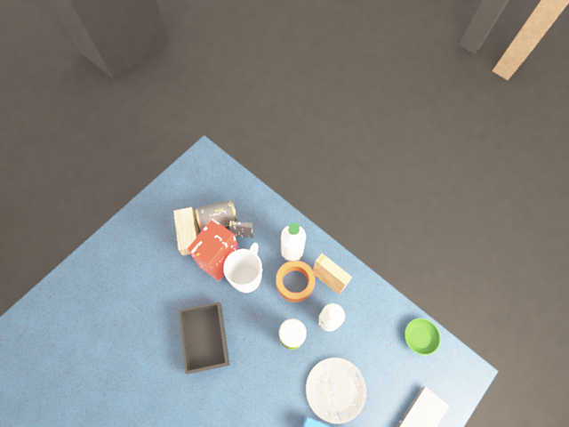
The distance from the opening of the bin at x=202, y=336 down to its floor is 4 centimeters.
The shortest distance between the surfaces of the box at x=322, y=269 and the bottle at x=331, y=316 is 5 centimeters.
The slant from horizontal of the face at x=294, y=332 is 0 deg.
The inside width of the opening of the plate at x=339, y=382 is 15 centimeters.
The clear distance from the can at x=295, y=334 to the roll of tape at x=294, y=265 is 6 centimeters.
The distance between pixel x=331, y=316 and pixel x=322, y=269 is 13 centimeters.
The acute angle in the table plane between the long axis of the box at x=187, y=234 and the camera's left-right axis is 78 deg.
